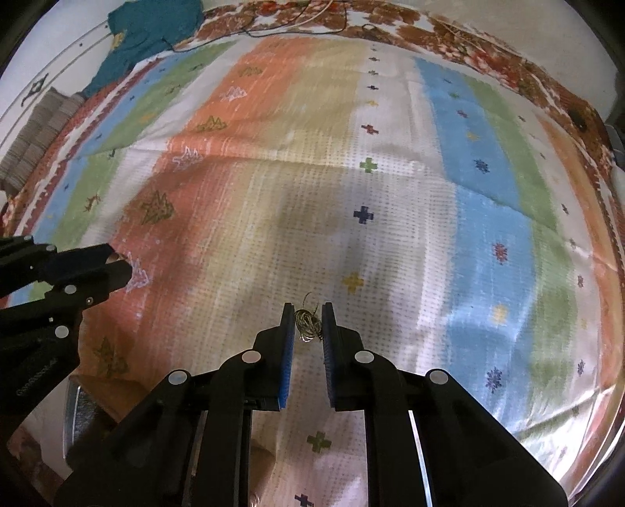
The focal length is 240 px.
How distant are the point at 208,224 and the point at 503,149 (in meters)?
0.381

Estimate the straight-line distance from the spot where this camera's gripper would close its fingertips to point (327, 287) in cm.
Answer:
4.2

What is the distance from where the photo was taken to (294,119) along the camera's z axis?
0.776 feet

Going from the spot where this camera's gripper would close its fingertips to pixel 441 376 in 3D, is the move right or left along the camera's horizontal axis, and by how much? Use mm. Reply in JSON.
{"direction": "right", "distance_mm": 42}

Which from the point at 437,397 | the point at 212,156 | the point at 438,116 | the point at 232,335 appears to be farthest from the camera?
the point at 438,116

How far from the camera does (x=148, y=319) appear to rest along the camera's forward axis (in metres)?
0.158

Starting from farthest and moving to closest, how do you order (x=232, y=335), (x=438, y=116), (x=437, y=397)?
(x=438, y=116)
(x=232, y=335)
(x=437, y=397)

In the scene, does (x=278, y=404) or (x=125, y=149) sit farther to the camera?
(x=125, y=149)

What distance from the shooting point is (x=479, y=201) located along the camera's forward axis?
0.625 feet

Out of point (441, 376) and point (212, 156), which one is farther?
point (212, 156)

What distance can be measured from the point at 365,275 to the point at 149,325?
0.578ft

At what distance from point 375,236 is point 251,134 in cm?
17.0

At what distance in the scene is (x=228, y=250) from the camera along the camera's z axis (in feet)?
0.593

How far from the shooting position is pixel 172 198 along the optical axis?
0.199 m

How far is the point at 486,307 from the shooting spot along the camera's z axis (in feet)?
0.521

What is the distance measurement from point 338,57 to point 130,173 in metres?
0.369

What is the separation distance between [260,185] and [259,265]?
0.244 feet

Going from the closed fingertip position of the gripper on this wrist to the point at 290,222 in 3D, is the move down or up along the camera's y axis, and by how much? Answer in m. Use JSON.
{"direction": "up", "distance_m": 0.062}

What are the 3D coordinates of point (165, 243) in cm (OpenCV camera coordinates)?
(-12.8, -1.0, 18.2)

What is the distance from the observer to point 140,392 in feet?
0.441

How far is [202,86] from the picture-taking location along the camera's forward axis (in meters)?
0.280

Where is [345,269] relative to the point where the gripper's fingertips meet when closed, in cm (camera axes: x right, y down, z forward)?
(2.3, -2.6, 4.3)

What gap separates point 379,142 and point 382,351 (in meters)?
0.195

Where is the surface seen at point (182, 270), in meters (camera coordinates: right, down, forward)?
(-0.105, 0.012, 0.174)

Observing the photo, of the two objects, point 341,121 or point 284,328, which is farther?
point 341,121

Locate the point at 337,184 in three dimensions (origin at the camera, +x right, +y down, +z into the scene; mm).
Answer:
(22, -61, 200)

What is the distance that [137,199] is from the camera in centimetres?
19.8
